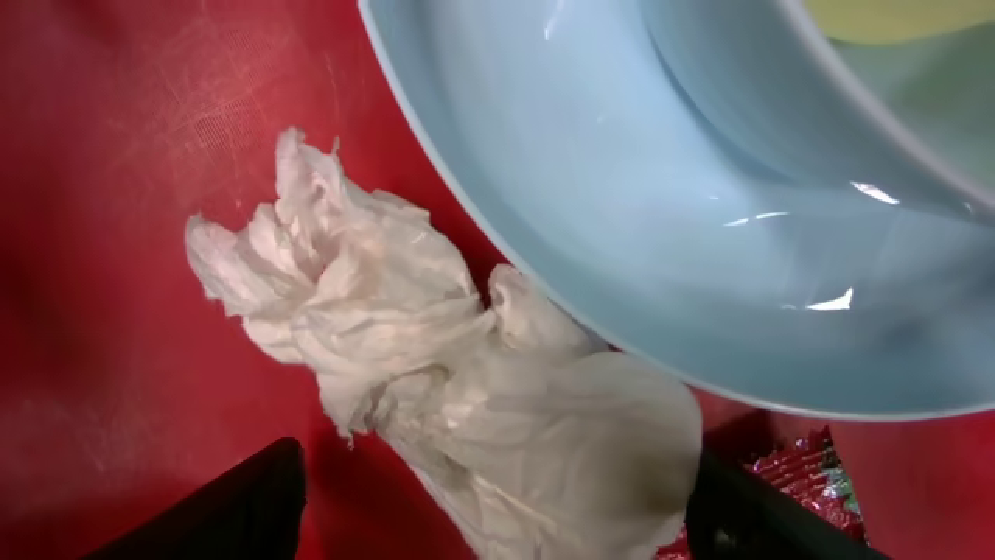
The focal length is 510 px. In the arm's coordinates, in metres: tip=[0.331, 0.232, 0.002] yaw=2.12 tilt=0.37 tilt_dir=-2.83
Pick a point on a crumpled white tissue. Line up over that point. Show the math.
Crumpled white tissue: at (513, 406)
Spot straight below the gripper: (491, 463)
Gap right in the image ≈ 0.004 m
Gap up in the image ≈ 0.014 m
Image right, in the arm's axes = (cos(yaw), sin(yaw)) = (cos(2.12), sin(2.12)) = (-0.522, 0.853)
Image up, in the arm's axes = (-sin(yaw), cos(yaw)) = (-0.853, -0.522)
Move = gap right * image right + gap up * image up = 0.004 * (-0.522, 0.853) + 0.014 * (-0.853, -0.522) = (-0.014, -0.004) m
Goal = tip + move = (0.331, 0.232) + (-0.014, -0.004) = (0.317, 0.228) m
Distance to move = sqrt((-0.014)^2 + (-0.004)^2) = 0.015 m
Lined up already (within 0.02 m)? 0.015 < 0.02, so yes
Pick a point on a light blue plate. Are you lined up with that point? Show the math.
Light blue plate: at (624, 234)
Spot straight below the gripper: (491, 463)
Gap right in the image ≈ 0.027 m
Gap up in the image ≈ 0.043 m
Image right, in the arm's axes = (cos(yaw), sin(yaw)) = (cos(2.12), sin(2.12)) = (-0.522, 0.853)
Image up, in the arm's axes = (-sin(yaw), cos(yaw)) = (-0.853, -0.522)
Move = gap right * image right + gap up * image up = 0.027 * (-0.522, 0.853) + 0.043 * (-0.853, -0.522) = (-0.051, 0.001) m
Goal = tip + move = (0.331, 0.232) + (-0.051, 0.001) = (0.280, 0.233) m
Distance to move = sqrt((-0.051)^2 + 0.001^2) = 0.051 m
Lined up (within 0.02 m)? 0.051 >= 0.02, so no
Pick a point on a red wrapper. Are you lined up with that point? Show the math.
Red wrapper: at (793, 476)
Spot straight below the gripper: (491, 463)
Gap right in the image ≈ 0.068 m
Gap up in the image ≈ -0.009 m
Image right, in the arm's axes = (cos(yaw), sin(yaw)) = (cos(2.12), sin(2.12)) = (-0.522, 0.853)
Image up, in the arm's axes = (-sin(yaw), cos(yaw)) = (-0.853, -0.522)
Move = gap right * image right + gap up * image up = 0.068 * (-0.522, 0.853) + (-0.009) * (-0.853, -0.522) = (-0.028, 0.063) m
Goal = tip + move = (0.331, 0.232) + (-0.028, 0.063) = (0.303, 0.295) m
Distance to move = sqrt((-0.028)^2 + 0.063^2) = 0.069 m
Lined up (within 0.02 m)? 0.069 >= 0.02, so no
